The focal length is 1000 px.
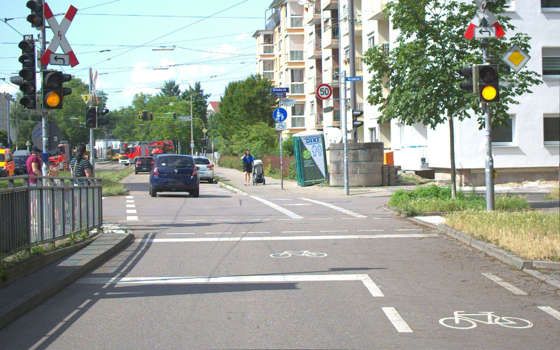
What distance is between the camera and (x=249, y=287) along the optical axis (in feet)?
36.2

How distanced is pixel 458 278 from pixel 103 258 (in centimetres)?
471

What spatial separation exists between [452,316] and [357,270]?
11.3 ft

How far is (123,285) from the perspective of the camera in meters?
11.2

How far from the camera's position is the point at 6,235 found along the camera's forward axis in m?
10.6

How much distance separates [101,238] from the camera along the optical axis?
15.7 metres

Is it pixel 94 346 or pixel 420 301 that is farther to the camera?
pixel 420 301

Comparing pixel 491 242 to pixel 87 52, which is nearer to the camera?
pixel 491 242

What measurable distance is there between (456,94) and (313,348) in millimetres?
16762

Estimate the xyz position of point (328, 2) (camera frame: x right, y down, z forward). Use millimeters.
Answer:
(3991, -13282, 79061)

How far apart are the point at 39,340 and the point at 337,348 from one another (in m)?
2.39

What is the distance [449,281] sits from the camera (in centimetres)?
1133

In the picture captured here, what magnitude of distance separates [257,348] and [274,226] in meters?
12.1

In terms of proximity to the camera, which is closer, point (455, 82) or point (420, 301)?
point (420, 301)

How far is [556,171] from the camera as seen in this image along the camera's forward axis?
137 feet

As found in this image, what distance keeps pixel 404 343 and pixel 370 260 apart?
5.71 m

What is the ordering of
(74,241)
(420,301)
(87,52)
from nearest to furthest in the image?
(420,301)
(74,241)
(87,52)

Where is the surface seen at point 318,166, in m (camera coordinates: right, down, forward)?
(1.73, -0.19, 42.26)

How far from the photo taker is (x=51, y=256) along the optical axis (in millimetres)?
12054

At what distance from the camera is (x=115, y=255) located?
14.1 metres

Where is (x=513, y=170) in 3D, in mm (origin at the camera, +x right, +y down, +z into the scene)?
(9765, -39, 41515)

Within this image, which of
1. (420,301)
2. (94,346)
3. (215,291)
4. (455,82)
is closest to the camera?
(94,346)

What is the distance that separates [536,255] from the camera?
12.8m
